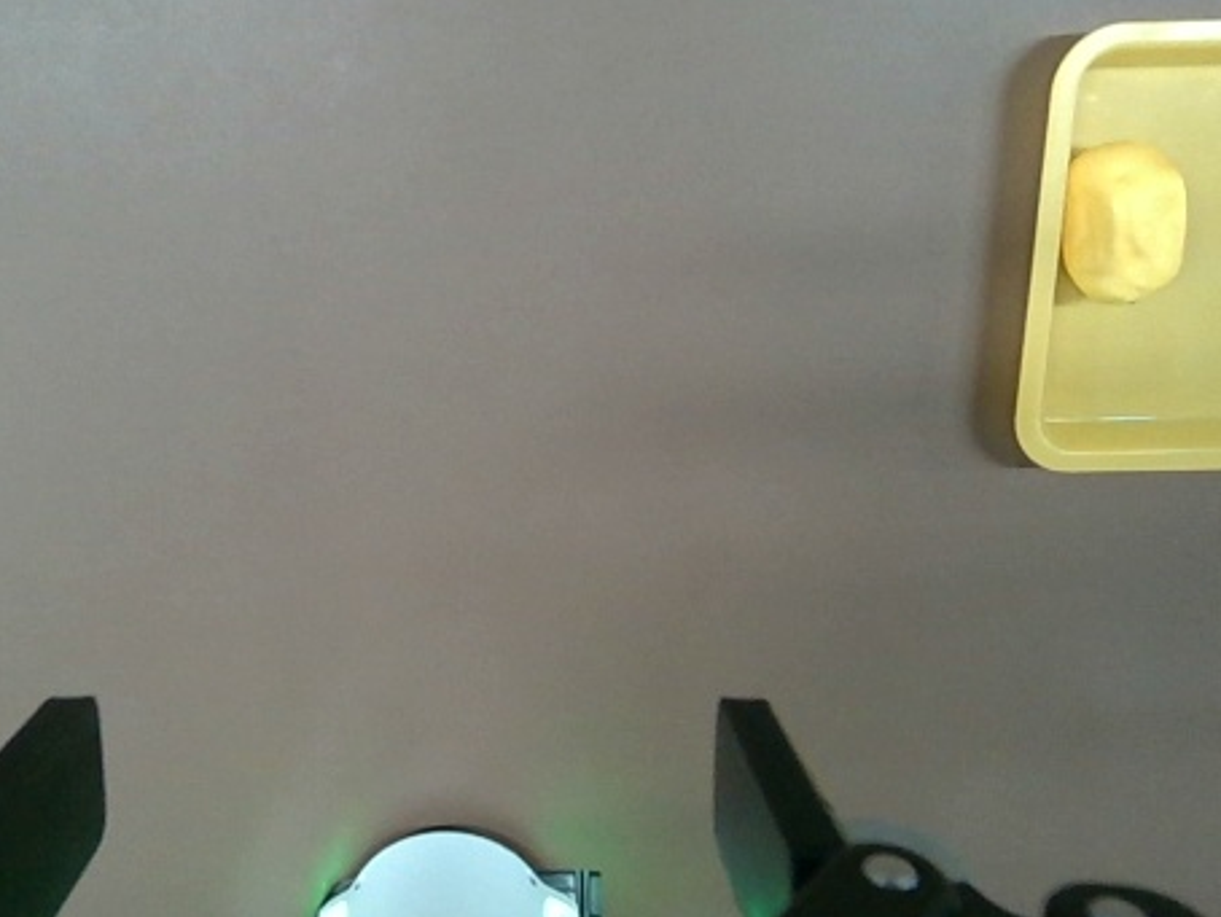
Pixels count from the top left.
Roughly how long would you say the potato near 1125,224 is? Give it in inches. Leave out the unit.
3.6
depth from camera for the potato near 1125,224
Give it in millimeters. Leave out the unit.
576
